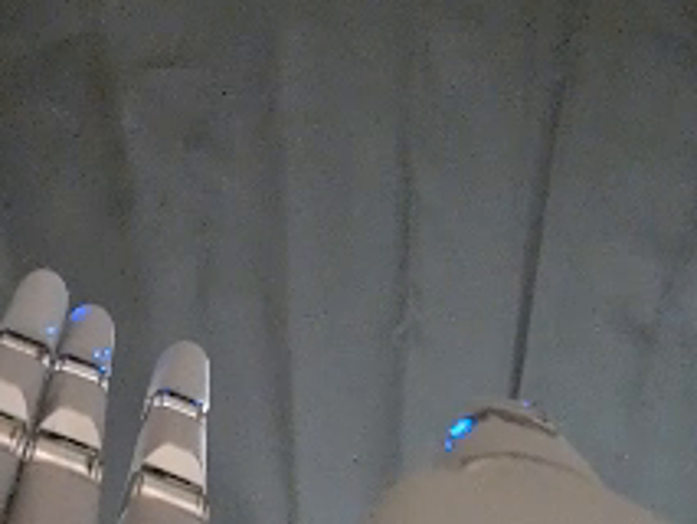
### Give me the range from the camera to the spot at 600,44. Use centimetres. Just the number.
54.7

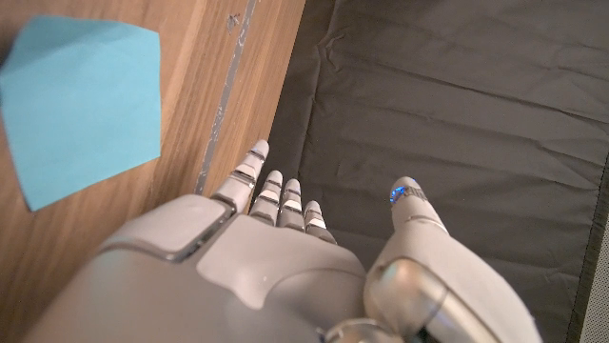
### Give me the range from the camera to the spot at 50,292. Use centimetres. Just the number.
14.1

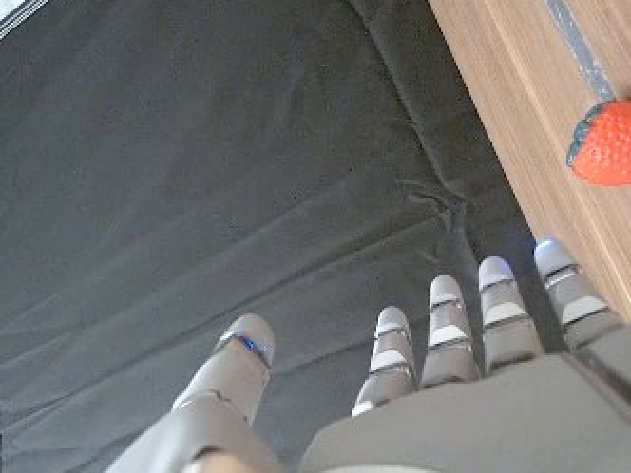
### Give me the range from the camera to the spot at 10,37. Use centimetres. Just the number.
93.5

